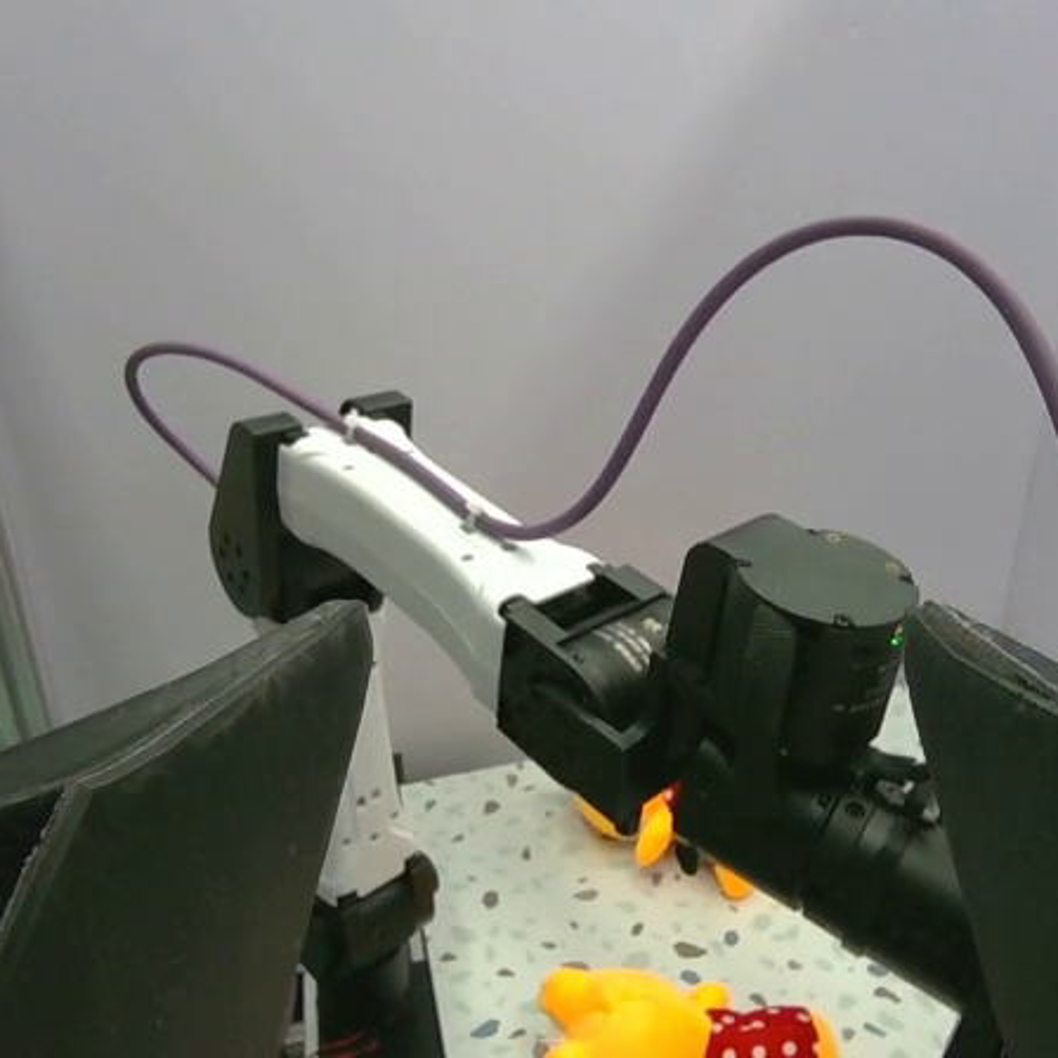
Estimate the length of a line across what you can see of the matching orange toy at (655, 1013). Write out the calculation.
Actual size ≈ 17.5 cm
Endpoints: (544, 1013), (811, 1013)
Apparent size = 811 − 544 = 267 px
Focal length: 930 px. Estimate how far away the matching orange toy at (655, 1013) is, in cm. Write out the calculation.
Depth = focal length × actual size / apparent size = 930 × 17.5 / 267 = 61.0 cm
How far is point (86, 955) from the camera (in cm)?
7.4
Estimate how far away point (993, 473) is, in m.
1.05
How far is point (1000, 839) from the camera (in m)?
0.11
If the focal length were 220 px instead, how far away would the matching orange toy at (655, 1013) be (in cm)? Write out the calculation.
Depth = focal length × actual size / apparent size = 220 × 17.5 / 267 = 14.4 cm
